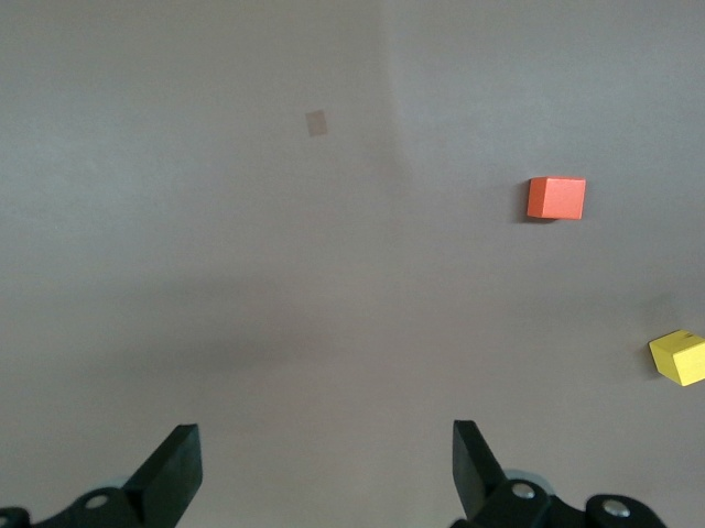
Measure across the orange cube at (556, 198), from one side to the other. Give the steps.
Actual size ≈ 5.1 cm
Opposite edges: (556, 176), (556, 219)
Size in the image = 219 − 176 = 43 px
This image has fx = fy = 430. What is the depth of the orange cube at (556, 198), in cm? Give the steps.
Distance from the camera = focal length × actual size / size in the image = 430 × 5.1 / 43 = 51.0 cm
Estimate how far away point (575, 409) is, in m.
0.608
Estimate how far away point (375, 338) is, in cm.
58.9
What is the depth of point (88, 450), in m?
0.617
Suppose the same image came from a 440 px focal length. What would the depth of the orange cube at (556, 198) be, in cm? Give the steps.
Distance from the camera = focal length × actual size / size in the image = 440 × 5.1 / 43 = 52.2 cm
